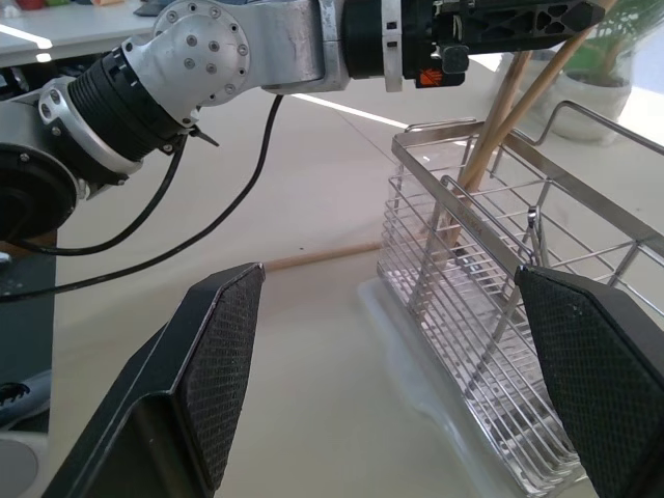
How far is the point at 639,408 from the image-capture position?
0.060m

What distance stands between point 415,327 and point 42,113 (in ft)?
0.949

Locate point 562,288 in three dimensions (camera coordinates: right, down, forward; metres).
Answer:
(0.047, 0.008, 0.081)

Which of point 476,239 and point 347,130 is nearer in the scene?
point 476,239

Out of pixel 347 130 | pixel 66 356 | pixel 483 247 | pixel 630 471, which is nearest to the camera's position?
pixel 630 471

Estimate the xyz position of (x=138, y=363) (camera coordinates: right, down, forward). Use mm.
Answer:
(-29, 17, 62)

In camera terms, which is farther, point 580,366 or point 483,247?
point 483,247

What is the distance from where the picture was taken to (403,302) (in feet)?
1.136

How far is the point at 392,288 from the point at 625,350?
0.294 metres

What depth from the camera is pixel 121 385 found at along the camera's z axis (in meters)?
0.059

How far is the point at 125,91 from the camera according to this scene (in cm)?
22.9

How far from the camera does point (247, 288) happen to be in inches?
3.57

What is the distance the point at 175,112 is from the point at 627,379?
0.246 metres

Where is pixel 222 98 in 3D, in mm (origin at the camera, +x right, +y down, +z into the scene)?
(-62, -89, 239)

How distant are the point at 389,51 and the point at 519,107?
0.083m

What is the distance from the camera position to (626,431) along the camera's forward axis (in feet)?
0.204

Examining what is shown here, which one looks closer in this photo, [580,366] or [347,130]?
[580,366]

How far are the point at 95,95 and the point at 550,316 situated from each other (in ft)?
0.821

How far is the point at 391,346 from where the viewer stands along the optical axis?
33.2cm

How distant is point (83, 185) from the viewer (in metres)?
0.253

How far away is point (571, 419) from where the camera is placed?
0.250ft

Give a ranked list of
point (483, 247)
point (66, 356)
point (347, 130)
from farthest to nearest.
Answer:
point (347, 130) → point (66, 356) → point (483, 247)

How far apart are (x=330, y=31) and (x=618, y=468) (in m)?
0.223
